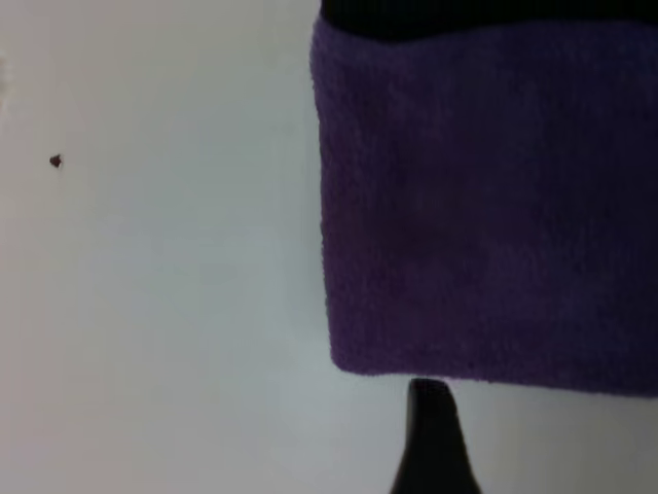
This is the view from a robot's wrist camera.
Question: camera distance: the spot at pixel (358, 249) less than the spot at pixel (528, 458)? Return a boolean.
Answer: true

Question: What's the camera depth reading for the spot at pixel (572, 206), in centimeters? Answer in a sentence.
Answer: In camera coordinates, the spot at pixel (572, 206) has a depth of 18.4 cm.

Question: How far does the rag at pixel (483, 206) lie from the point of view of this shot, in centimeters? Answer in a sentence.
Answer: The camera is separated from the rag at pixel (483, 206) by 18.9 cm.

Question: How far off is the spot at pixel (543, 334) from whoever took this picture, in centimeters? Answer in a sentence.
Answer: The camera is separated from the spot at pixel (543, 334) by 19.7 cm.

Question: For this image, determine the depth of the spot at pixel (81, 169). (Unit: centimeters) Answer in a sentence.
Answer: In this image, the depth of the spot at pixel (81, 169) is roughly 20.4 cm.

